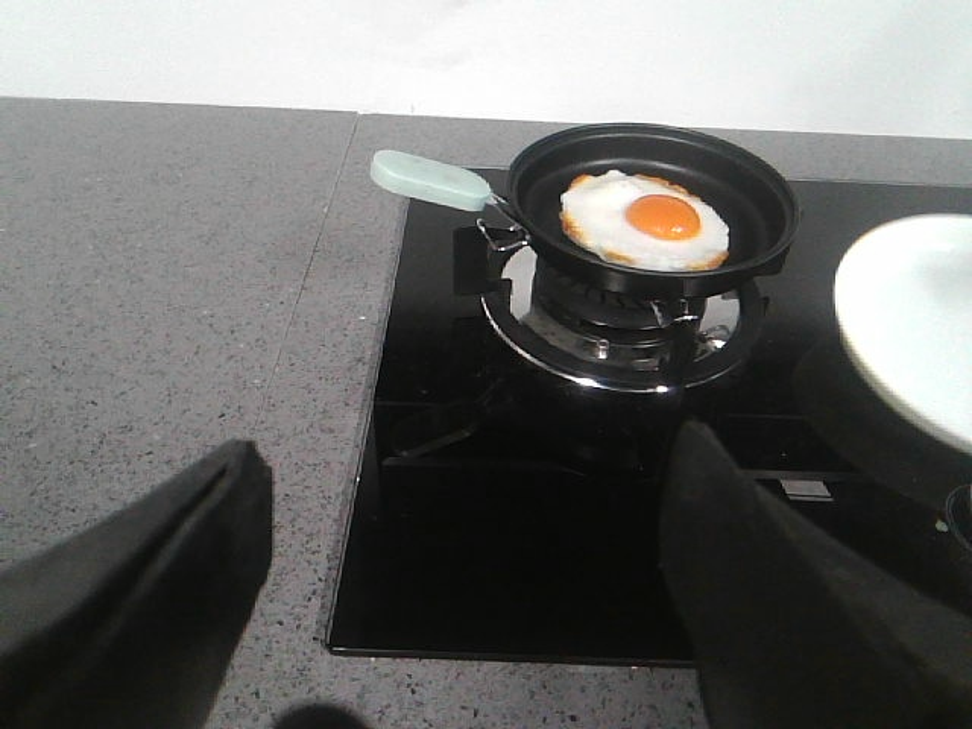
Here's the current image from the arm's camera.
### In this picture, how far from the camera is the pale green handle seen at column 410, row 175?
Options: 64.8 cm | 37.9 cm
37.9 cm

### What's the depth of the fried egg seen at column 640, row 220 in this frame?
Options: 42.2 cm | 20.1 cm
42.2 cm

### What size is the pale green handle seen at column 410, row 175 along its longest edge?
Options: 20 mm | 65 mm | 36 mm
65 mm

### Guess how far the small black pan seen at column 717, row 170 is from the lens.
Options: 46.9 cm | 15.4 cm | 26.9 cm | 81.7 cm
46.9 cm

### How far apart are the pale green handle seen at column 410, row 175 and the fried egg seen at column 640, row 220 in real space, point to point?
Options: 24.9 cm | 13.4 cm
13.4 cm

